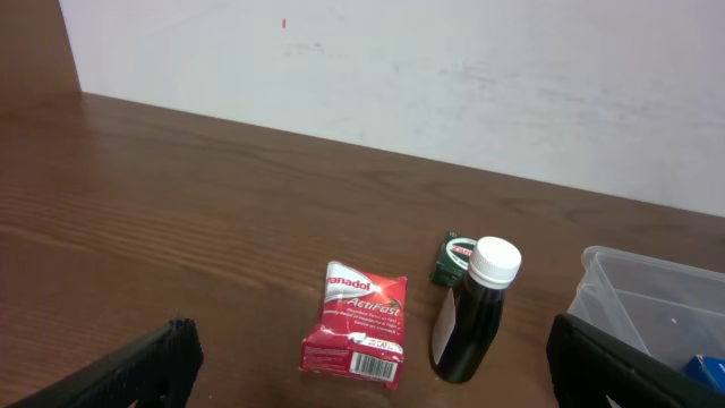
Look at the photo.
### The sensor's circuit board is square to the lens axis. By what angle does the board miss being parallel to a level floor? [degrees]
About 58 degrees.

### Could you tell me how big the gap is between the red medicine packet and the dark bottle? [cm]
About 2.4 centimeters.

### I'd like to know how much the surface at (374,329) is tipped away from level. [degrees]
About 6 degrees.

